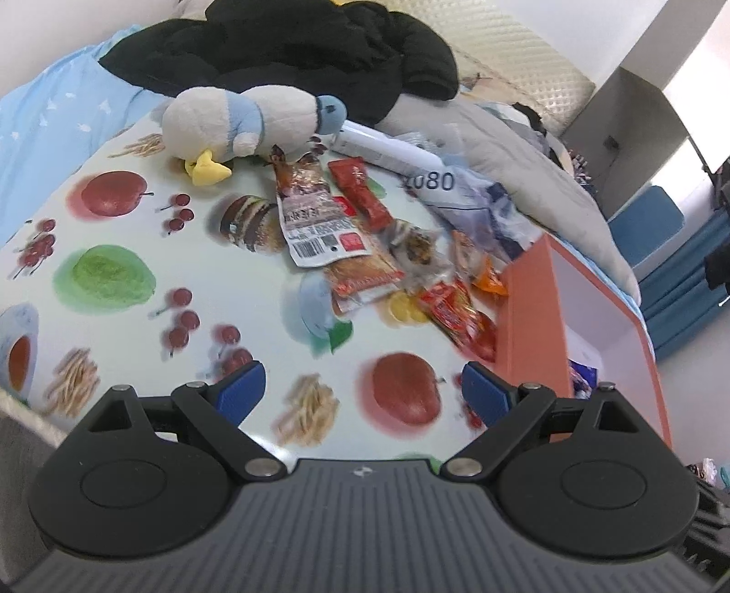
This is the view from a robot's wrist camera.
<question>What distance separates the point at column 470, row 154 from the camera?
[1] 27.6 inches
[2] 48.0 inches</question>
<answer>1</answer>
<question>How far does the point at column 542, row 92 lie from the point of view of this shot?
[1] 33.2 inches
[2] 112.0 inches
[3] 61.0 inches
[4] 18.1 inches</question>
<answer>3</answer>
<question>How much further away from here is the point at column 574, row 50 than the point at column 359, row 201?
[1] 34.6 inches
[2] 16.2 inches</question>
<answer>1</answer>
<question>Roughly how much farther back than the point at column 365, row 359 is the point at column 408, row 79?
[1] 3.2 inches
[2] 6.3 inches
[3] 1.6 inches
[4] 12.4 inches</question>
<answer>4</answer>
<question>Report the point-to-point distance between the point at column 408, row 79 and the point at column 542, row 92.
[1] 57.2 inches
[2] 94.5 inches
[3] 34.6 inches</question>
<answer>1</answer>
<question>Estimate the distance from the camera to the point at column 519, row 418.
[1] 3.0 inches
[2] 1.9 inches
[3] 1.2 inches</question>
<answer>1</answer>
